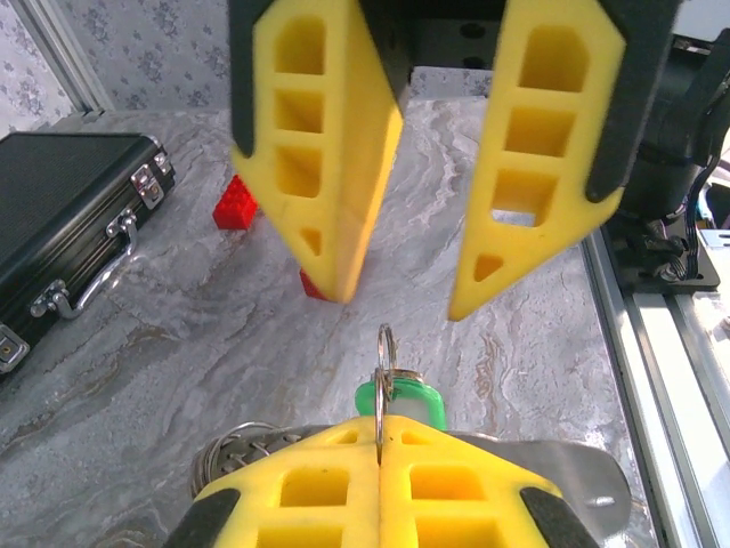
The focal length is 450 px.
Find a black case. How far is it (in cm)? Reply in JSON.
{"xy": [80, 193], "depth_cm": 39.7}
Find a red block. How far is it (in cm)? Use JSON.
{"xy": [234, 211], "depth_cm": 43.5}
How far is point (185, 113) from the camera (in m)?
0.644
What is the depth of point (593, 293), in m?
0.346
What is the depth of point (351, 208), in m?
0.100
